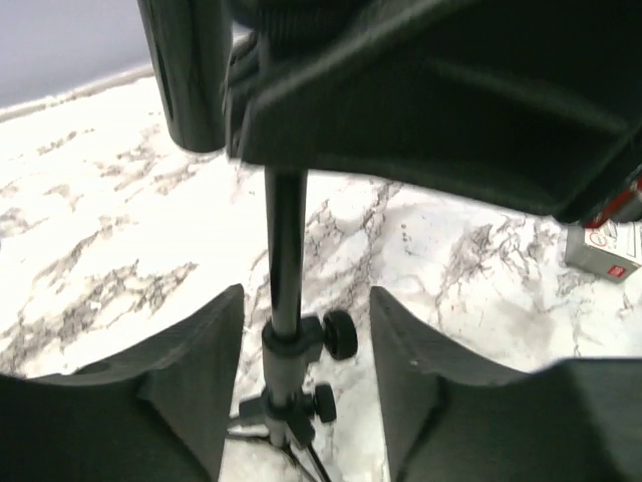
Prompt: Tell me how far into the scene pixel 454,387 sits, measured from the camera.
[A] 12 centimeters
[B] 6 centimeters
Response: [B]

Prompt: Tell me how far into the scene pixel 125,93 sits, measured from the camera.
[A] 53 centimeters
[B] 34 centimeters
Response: [A]

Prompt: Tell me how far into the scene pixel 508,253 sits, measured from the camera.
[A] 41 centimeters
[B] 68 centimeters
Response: [A]

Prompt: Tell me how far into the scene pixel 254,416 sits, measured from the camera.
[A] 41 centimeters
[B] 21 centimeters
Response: [B]

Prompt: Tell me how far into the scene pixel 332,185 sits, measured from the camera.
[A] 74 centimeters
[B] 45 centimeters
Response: [B]

